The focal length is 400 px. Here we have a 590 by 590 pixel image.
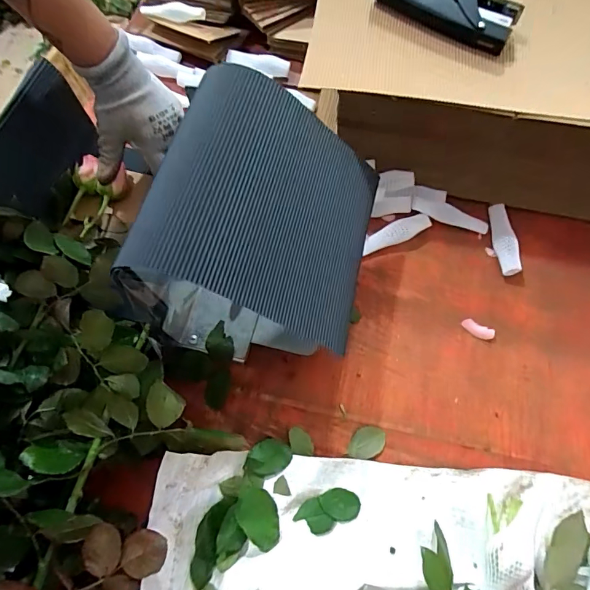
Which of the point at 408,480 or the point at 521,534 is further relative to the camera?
the point at 408,480

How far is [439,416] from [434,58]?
0.395 metres

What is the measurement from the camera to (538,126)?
41.7 centimetres

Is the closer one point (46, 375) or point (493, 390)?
point (46, 375)

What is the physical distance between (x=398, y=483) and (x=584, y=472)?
0.194m

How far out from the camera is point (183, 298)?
474 millimetres

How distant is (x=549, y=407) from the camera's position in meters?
0.445

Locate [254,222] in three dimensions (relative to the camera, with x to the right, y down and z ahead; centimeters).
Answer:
(-4.7, -8.5, 47.5)

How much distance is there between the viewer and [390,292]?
49.1cm

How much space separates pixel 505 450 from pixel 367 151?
0.390 metres

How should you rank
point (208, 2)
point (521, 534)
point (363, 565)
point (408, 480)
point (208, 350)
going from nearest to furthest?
1. point (521, 534)
2. point (363, 565)
3. point (408, 480)
4. point (208, 350)
5. point (208, 2)

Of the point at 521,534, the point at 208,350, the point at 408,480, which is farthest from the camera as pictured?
the point at 208,350

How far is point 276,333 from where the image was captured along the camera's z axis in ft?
1.492

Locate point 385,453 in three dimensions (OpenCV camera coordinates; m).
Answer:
(0.094, 0.165, 0.423)

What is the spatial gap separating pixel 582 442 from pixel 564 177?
29.9 cm

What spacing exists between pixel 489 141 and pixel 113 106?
0.410 m

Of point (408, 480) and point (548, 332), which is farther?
point (548, 332)

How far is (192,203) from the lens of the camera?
467 millimetres

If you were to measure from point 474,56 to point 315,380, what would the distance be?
0.401 meters

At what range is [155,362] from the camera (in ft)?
1.313

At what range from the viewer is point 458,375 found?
1.494ft

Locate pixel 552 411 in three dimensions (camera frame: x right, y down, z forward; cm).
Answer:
(28.2, 12.7, 44.2)

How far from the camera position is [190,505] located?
364mm
